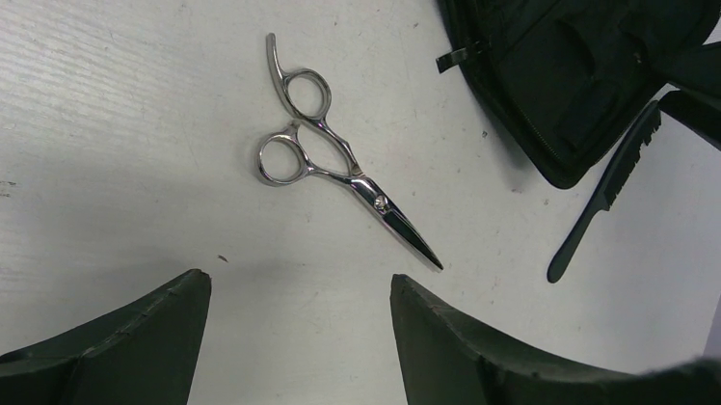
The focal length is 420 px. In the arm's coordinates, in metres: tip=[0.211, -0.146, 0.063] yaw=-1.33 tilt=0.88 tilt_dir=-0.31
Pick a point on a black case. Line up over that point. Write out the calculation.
Black case: at (559, 55)
Where the gripper would land: (238, 251)
Offset right in the picture ≈ 0.205 m
Offset up in the picture ≈ 0.110 m
Picture right, in the arm's axes = (cos(yaw), sin(yaw)) = (cos(-1.33), sin(-1.33)) = (0.238, -0.971)
Picture up, in the arm's axes = (-sin(yaw), cos(yaw)) = (0.971, 0.238)
Move = offset right · picture right + offset up · picture up = 0.205 · (0.238, -0.971) + 0.110 · (0.971, 0.238) = (0.156, -0.173) m
New position = tip + move = (0.211, -0.146) + (0.156, -0.173) = (0.367, -0.319) m
Distance to move = √(0.156² + (-0.173)²) = 0.233 m
Lined up to begin with (within 0.02 m)? 0.233 ≥ 0.02, so no
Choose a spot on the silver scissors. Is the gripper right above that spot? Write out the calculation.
Silver scissors: at (355, 179)
Where the gripper would land: (238, 251)
Offset right in the picture ≈ 0.063 m
Offset up in the picture ≈ 0.033 m
Picture right, in the arm's axes = (cos(yaw), sin(yaw)) = (cos(-1.33), sin(-1.33)) = (0.238, -0.971)
Picture up, in the arm's axes = (-sin(yaw), cos(yaw)) = (0.971, 0.238)
Move = offset right · picture right + offset up · picture up = 0.063 · (0.238, -0.971) + 0.033 · (0.971, 0.238) = (0.047, -0.053) m
New position = tip + move = (0.211, -0.146) + (0.047, -0.053) = (0.258, -0.199) m
Distance to move = √(0.047² + (-0.053)²) = 0.071 m
Lined up (within 0.02 m)? 0.071 ≥ 0.02, so no
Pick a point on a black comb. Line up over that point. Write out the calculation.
Black comb: at (647, 122)
Where the gripper would land: (238, 251)
Offset right in the picture ≈ 0.393 m
Offset up in the picture ≈ 0.079 m
Picture right, in the arm's axes = (cos(yaw), sin(yaw)) = (cos(-1.33), sin(-1.33)) = (0.238, -0.971)
Picture up, in the arm's axes = (-sin(yaw), cos(yaw)) = (0.971, 0.238)
Move = offset right · picture right + offset up · picture up = 0.393 · (0.238, -0.971) + 0.079 · (0.971, 0.238) = (0.170, -0.363) m
New position = tip + move = (0.211, -0.146) + (0.170, -0.363) = (0.381, -0.509) m
Distance to move = √(0.170² + (-0.363)²) = 0.401 m
Lined up to begin with (within 0.02 m)? 0.401 ≥ 0.02, so no
